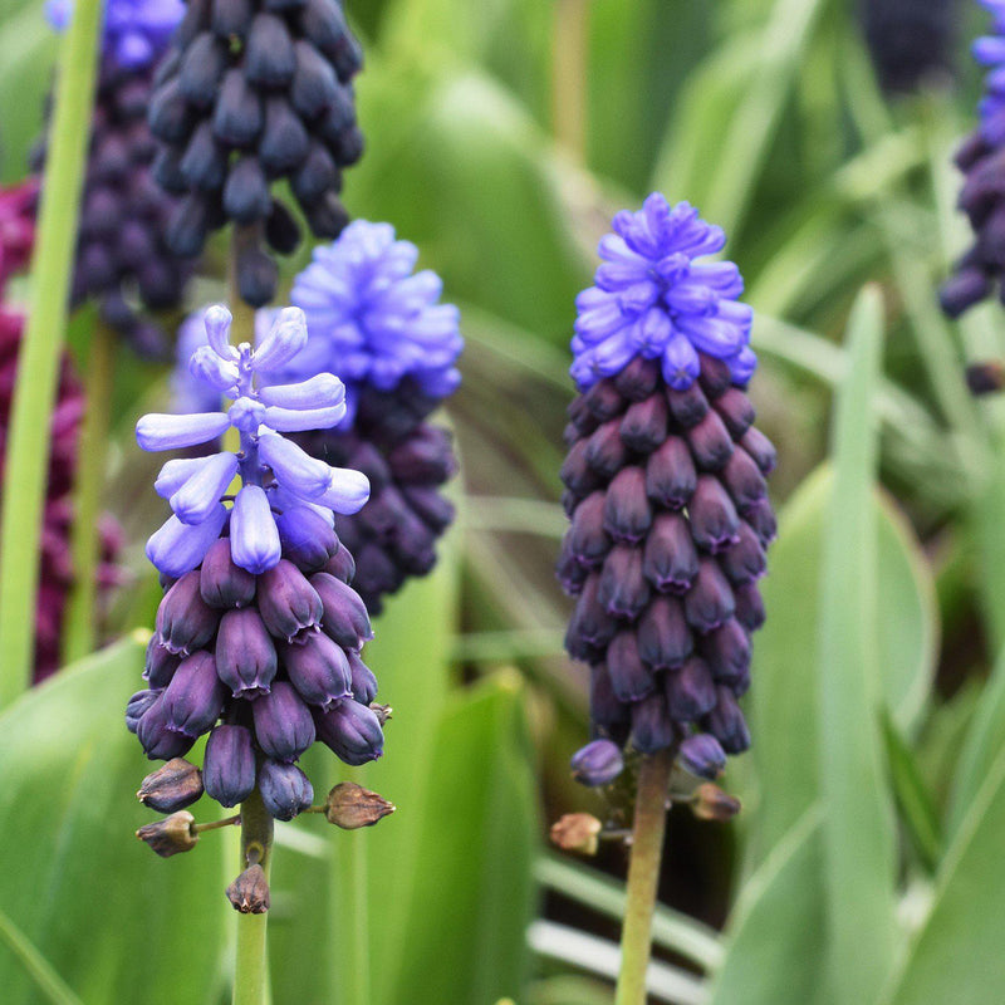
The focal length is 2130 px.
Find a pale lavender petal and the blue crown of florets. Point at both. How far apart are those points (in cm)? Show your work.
Pale lavender petal: pixel (179, 430), depth ≈ 16.0 cm
Blue crown of florets: pixel (256, 454), depth ≈ 16.4 cm
Offset across the image ≈ 0.6 cm
Depth offset = 16.4 − 16.0 = 0.4 cm
Total distance = √(offset across the image² + depth offset²) = √(0.6² + 0.4²) = 0.7 cm
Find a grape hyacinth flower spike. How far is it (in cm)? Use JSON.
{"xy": [665, 526], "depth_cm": 19.4}
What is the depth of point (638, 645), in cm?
19.7
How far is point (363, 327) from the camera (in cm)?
21.9
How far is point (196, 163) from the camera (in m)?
0.218
